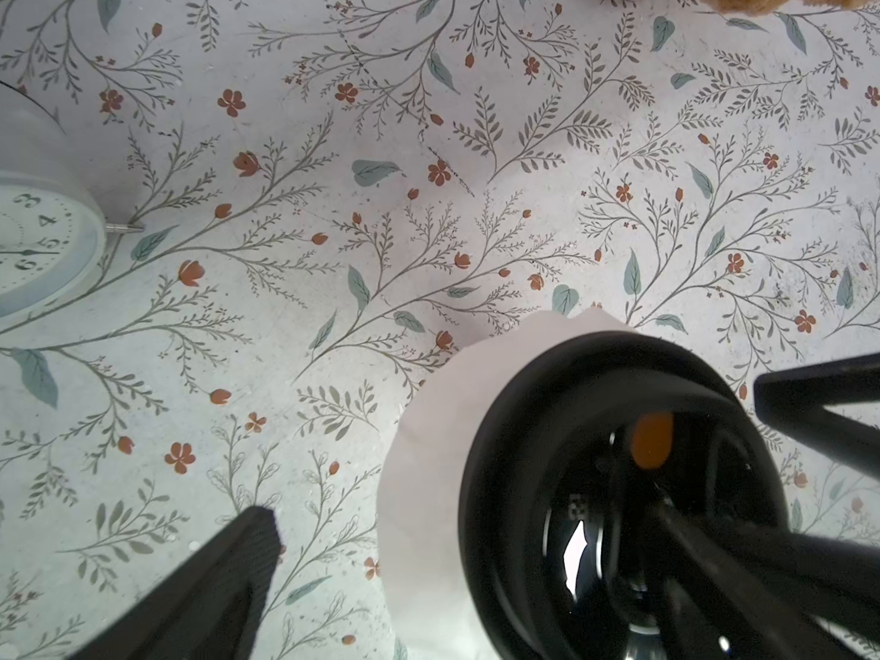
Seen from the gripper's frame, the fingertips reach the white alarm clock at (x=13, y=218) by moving 0.209m left, 0.037m up and 0.118m forward.
